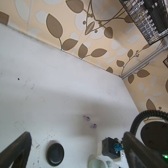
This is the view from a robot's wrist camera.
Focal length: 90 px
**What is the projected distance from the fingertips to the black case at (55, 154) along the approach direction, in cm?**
about 8 cm

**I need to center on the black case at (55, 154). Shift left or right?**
left

